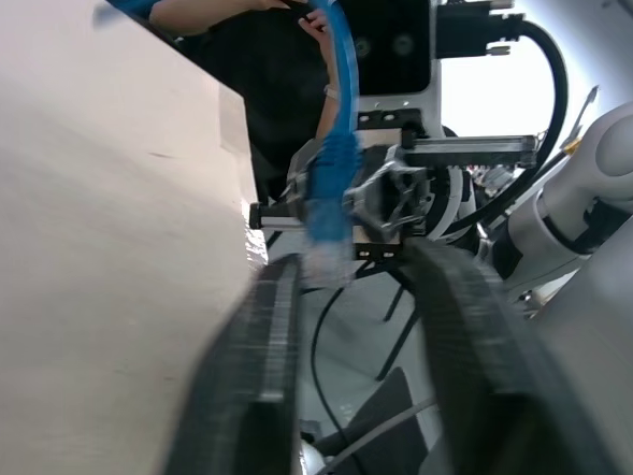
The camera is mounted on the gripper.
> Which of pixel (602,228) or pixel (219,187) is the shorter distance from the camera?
pixel (602,228)
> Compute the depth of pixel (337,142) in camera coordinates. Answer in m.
0.110 m
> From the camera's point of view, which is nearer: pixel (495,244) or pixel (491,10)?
pixel (491,10)
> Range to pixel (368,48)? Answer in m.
0.163 m
